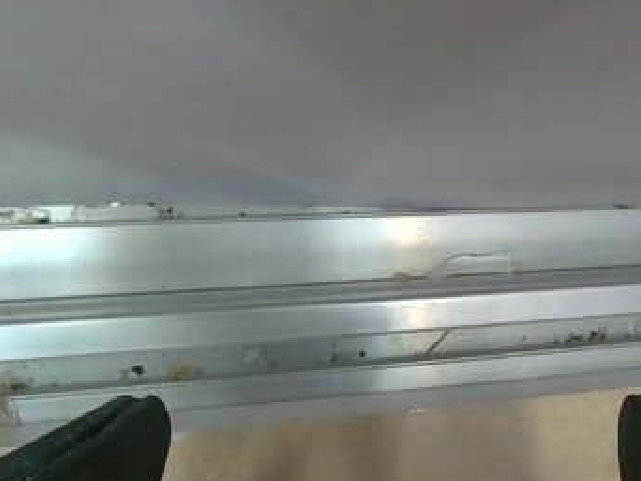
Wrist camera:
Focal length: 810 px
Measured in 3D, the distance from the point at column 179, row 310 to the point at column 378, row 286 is 2.3in.
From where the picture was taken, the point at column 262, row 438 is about 7.9in away.
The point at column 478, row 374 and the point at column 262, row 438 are 2.5in apart.
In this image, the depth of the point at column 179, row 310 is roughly 8.7in.
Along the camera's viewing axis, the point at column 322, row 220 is 9.7in out.
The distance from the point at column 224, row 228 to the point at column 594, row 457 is 4.9in.
